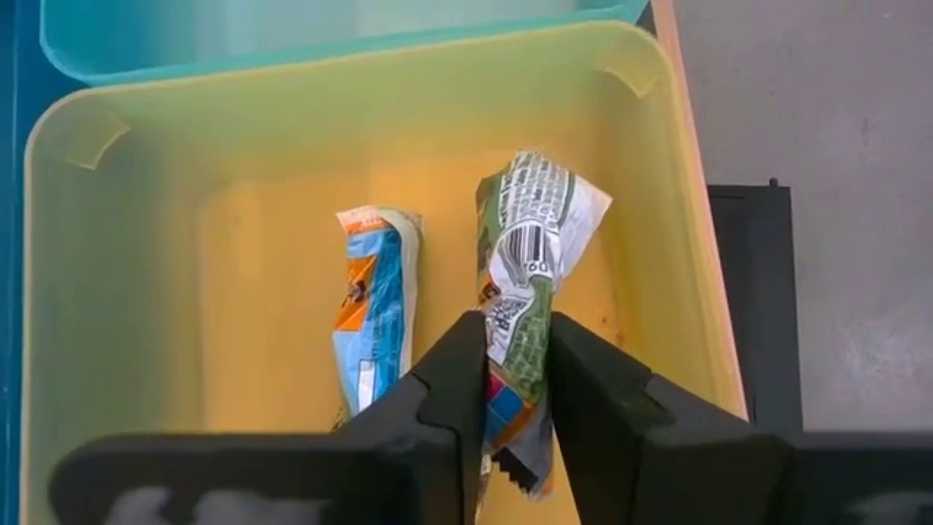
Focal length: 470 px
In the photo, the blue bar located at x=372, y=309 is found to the left of the gripper.
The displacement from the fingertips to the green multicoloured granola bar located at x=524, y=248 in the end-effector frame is 0.1 cm to the right, 2.4 cm up and 0.5 cm back.
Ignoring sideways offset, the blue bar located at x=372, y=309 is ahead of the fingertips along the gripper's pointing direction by 5.0 cm.
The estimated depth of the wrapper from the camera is 8.9 cm.
